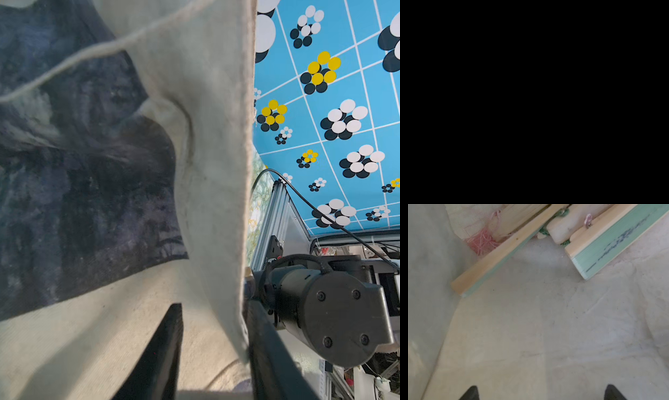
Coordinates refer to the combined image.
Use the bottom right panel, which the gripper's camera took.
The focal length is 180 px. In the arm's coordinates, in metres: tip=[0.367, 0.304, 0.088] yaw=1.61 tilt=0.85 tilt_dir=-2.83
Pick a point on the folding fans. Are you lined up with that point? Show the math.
Folding fans: pixel (589, 205)
Going straight down, the gripper lands at: (558, 383)
Gap right in the picture ≈ 0.038 m
Gap up in the picture ≈ 0.134 m
Picture right, in the arm's axes = (cos(yaw), sin(yaw)) = (cos(1.61), sin(1.61)) = (-0.039, 0.999)
Picture up, in the arm's axes = (-sin(yaw), cos(yaw)) = (-0.999, -0.039)
Move = gap right · picture right + gap up · picture up = 0.038 · (-0.039, 0.999) + 0.134 · (-0.999, -0.039) = (-0.135, 0.033) m
Target = tip + move = (0.367, 0.304) + (-0.135, 0.033) = (0.232, 0.337) m
Length of the move = √((-0.135)² + 0.033²) = 0.139 m
Lined up (within 0.02 m)? 0.139 ≥ 0.02, so no
